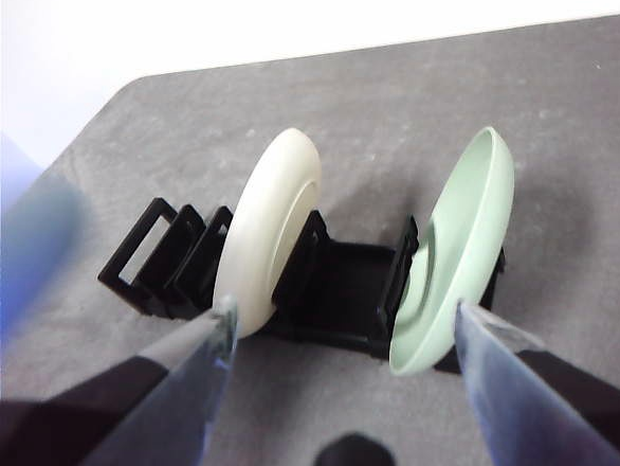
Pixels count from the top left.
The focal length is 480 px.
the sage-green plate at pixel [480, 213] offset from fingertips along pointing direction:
0.14 meters
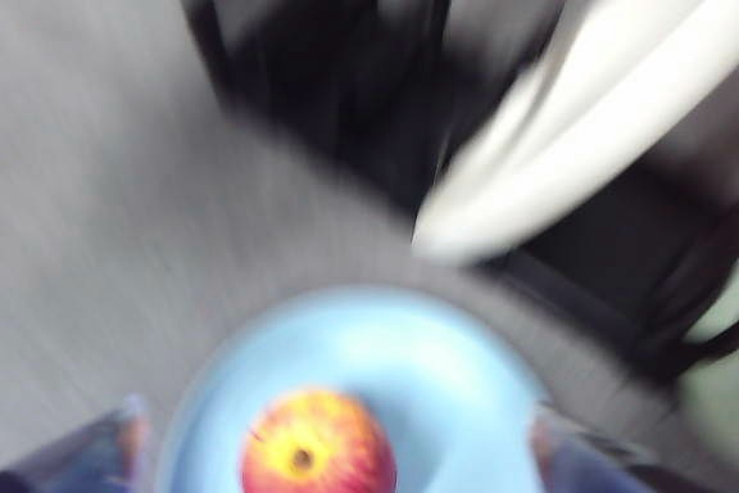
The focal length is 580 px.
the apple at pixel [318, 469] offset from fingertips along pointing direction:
0.08 meters
